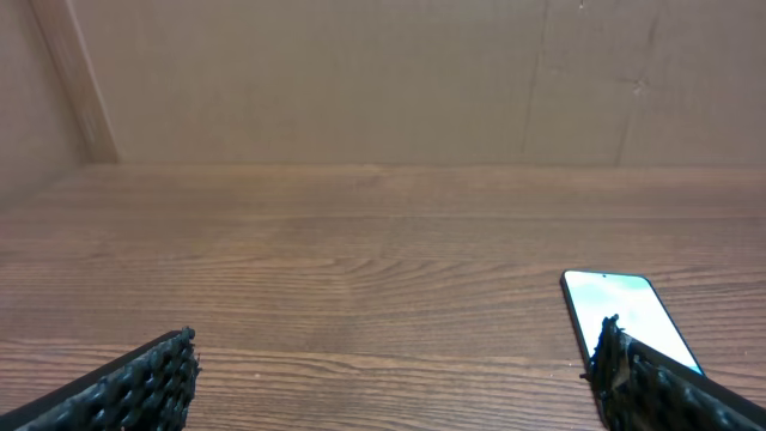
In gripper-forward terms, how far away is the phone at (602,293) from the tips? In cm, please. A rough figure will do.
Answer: 20 cm.
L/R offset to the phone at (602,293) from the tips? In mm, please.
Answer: 191 mm right, roughly.
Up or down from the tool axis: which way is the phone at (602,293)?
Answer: The gripper should go down.
